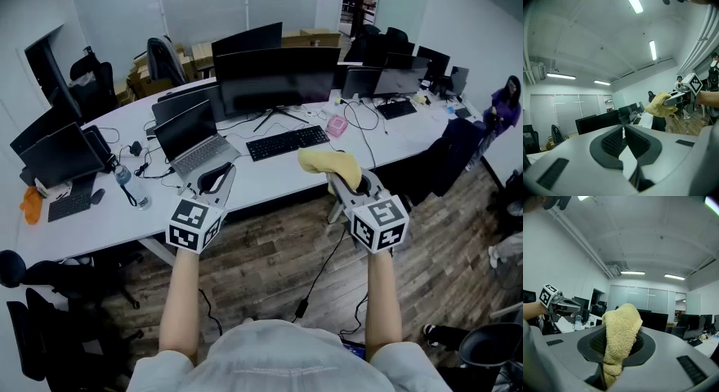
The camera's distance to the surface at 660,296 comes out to 2.90 meters.
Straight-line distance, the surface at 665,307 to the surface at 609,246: 4.19 meters.
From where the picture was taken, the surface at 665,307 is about 2.72 meters away.
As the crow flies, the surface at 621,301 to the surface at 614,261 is 2.32 meters.
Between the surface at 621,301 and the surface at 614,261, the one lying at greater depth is the surface at 621,301.
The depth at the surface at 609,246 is 2.11 meters.
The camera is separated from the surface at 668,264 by 2.48 meters.
